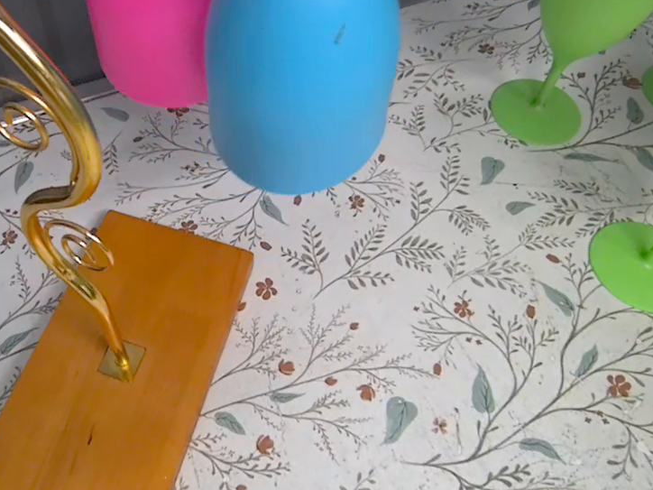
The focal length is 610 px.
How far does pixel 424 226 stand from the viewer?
50.3cm

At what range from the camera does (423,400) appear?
1.393 feet

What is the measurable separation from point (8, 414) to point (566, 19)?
0.467 m

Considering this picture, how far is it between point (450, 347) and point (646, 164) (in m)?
0.245

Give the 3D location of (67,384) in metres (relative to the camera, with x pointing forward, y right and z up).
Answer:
(0.374, -0.172, -0.087)

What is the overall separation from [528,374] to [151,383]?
255mm

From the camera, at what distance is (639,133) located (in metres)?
0.585

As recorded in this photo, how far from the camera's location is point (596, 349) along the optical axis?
46.3 centimetres

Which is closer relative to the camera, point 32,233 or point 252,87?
point 252,87

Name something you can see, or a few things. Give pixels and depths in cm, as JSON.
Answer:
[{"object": "floral mat", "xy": [560, 467], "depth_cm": 41.4}]

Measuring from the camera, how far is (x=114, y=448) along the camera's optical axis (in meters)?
0.358

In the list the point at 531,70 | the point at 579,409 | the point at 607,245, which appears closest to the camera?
the point at 579,409

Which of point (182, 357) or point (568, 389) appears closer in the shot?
point (182, 357)

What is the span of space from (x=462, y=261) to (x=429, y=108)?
15.3cm

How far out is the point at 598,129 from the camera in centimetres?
58.2

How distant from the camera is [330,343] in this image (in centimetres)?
43.8

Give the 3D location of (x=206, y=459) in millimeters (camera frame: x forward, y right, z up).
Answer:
(383, -79, -131)

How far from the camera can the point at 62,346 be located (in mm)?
387
